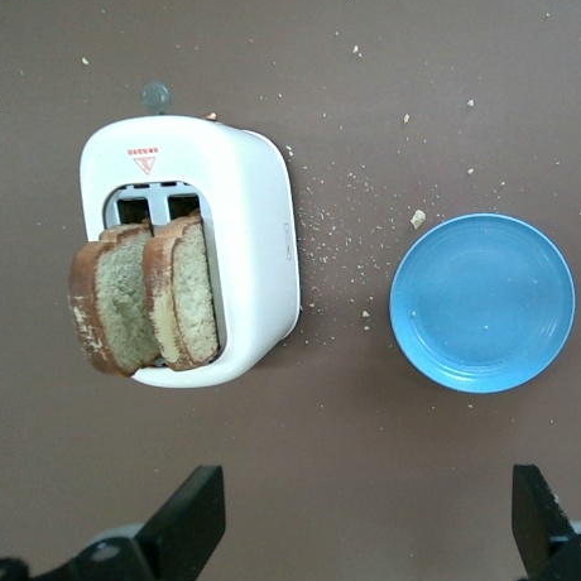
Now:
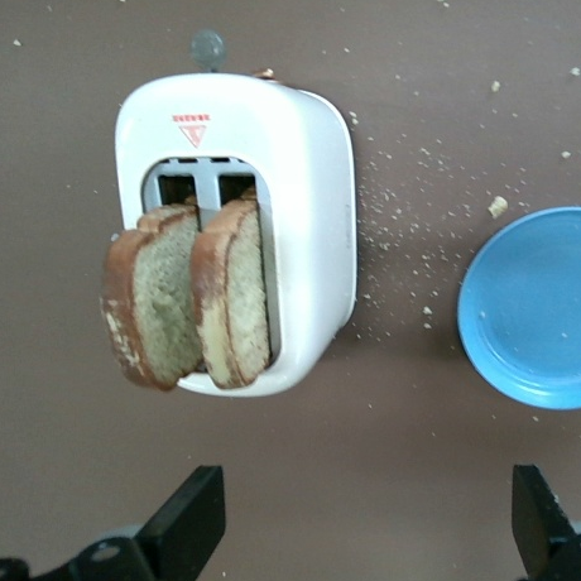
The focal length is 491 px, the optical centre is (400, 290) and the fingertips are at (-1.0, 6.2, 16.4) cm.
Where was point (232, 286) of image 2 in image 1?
[179, 281]
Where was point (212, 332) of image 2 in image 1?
[162, 316]
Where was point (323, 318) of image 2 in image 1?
[266, 315]
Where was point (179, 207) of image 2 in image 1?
[136, 224]
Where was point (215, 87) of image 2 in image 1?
[162, 126]
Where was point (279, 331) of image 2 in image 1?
[225, 325]
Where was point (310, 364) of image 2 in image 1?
[256, 355]
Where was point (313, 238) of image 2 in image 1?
[251, 245]
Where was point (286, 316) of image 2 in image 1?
[229, 310]
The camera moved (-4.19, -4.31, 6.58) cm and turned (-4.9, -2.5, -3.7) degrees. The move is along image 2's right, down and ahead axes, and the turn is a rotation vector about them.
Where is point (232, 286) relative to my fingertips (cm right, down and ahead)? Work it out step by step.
In image 1: (179, 281)
Lens distortion: small
With the camera's turn undone = (179, 281) rotated by (4.9, 2.5, 3.7) degrees = (205, 226)
Disparity in y = 226 - 286 = -60 px
Pixels from centre = 226 - 290 = -64 px
Depth = (focal length * move down - pixels from centre * move ahead) / disparity = (491 * (-4.31) - (-64) * 6.58) / (-60) = (-2116.21 - (-421.12)) / (-60) = -1695.09 / (-60) = 28.3 cm
Right of the camera = (x - centre x) * depth / focal length = (232 - 400) * 28.3 / 491 = -9.7 cm
Down from the camera = (y - centre y) * depth / focal length = (286 - 290) * 28.3 / 491 = -0.2 cm
From the fingertips = (right, down, depth) - fingertips = (-9.7, -0.2, 28.3) - (-1.0, 6.2, 16.4) = (-8.7, -6.4, 11.9) cm
Between the fingers? no
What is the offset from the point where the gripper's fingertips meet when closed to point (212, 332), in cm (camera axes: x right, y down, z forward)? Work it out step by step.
In image 1: (162, 316)
Lens distortion: small
With the camera's turn undone = (162, 316) rotated by (4.9, 2.5, 3.7) degrees = (188, 259)
Disparity in y = 259 - 332 = -73 px
Pixels from centre = 259 - 290 = -31 px
Depth = (focal length * move down - pixels from centre * move ahead) / disparity = (491 * (-4.31) - (-31) * 6.58) / (-73) = (-2116.21 - (-203.98)) / (-73) = -1912.23 / (-73) = 26.2 cm
Right of the camera = (x - centre x) * depth / focal length = (212 - 400) * 26.2 / 491 = -10.0 cm
Down from the camera = (y - centre y) * depth / focal length = (332 - 290) * 26.2 / 491 = 2.2 cm
From the fingertips = (right, down, depth) - fingertips = (-10.0, 2.2, 26.2) - (-1.0, 6.2, 16.4) = (-9.0, -4.0, 9.8) cm
Between the fingers? no
